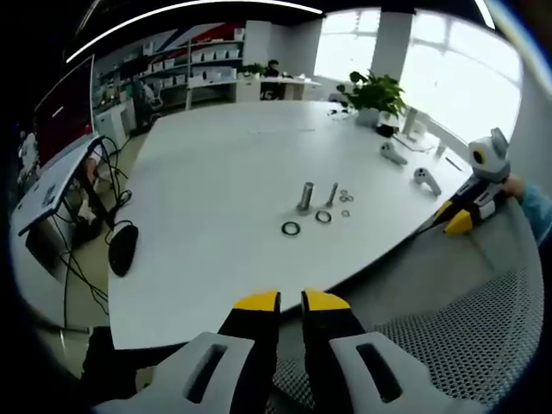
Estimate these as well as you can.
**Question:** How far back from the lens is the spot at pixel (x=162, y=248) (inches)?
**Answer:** 11.0 in.

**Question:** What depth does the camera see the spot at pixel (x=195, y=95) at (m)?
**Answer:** 3.730 m.

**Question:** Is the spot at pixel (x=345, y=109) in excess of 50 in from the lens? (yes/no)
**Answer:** No.

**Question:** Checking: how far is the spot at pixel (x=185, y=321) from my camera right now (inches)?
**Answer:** 8.0 in.

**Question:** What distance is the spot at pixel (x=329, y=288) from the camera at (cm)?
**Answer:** 26.9 cm.

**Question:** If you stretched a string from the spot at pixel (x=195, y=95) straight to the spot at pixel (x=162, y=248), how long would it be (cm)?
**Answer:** 516.7 cm.

